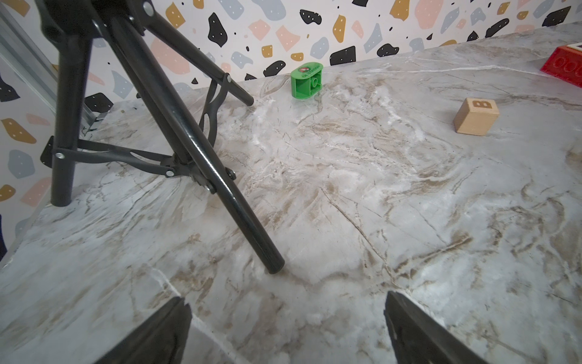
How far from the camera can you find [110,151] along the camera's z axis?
206mm

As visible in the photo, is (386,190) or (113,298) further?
(386,190)

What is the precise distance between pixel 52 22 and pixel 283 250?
20.6 cm

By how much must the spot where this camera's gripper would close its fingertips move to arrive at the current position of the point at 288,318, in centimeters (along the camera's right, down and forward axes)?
(0.0, 3.9, 5.7)

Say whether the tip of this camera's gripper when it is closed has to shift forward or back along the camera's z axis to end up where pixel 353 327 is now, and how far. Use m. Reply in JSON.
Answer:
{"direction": "forward", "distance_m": 0.050}

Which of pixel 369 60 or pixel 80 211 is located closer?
pixel 80 211

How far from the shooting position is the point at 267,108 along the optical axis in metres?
0.332

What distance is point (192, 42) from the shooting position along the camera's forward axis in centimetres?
35.5

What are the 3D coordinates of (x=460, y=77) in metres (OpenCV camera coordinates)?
(0.299, -0.180, 0.351)

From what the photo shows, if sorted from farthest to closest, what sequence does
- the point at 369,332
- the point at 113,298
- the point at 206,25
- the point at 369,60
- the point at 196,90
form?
1. the point at 369,60
2. the point at 196,90
3. the point at 206,25
4. the point at 113,298
5. the point at 369,332

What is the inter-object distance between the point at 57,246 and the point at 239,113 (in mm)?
258

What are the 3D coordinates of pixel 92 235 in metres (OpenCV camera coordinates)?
(-0.199, 0.043, 0.207)

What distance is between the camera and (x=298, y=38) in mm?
387

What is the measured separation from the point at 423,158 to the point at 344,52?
0.974ft

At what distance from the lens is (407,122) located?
0.285m

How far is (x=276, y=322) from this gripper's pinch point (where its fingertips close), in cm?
7.0

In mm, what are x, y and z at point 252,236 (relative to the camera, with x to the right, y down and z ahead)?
(-27, 34, 156)

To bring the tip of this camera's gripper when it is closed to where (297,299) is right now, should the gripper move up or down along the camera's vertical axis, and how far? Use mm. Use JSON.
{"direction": "down", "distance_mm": 30}

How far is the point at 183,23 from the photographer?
0.335 m

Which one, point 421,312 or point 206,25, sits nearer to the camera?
point 421,312

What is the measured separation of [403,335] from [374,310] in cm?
7.9

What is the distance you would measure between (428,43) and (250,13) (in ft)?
1.265

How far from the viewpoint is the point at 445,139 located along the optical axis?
0.847 feet

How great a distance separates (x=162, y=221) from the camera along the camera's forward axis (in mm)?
212

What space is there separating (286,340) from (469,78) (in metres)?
0.463

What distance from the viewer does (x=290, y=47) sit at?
15.52 inches

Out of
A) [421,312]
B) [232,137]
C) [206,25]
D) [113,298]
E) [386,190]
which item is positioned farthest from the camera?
[206,25]
